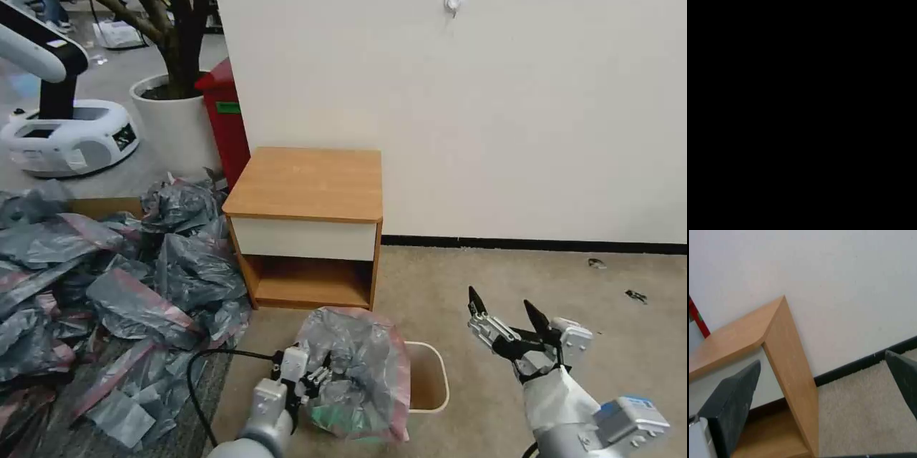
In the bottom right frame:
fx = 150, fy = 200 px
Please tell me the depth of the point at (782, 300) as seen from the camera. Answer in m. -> 0.681
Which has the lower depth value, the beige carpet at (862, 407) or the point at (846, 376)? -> beige carpet at (862, 407)
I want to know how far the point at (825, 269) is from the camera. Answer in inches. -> 27.6
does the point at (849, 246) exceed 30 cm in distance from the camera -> yes
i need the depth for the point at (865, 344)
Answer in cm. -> 85.7
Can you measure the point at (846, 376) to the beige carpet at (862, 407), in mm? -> 204
